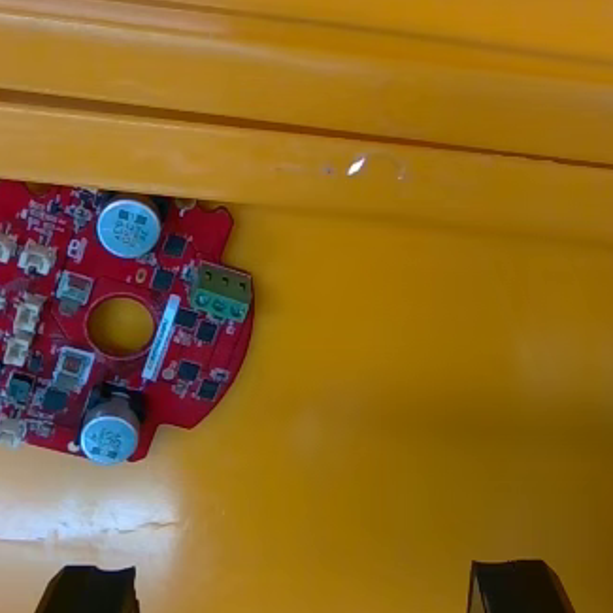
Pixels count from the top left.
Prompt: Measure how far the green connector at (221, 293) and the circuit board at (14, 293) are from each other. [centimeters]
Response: about 5.9 cm

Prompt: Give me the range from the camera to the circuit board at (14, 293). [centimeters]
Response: about 20.7 cm

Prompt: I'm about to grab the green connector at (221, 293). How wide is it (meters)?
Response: about 0.016 m

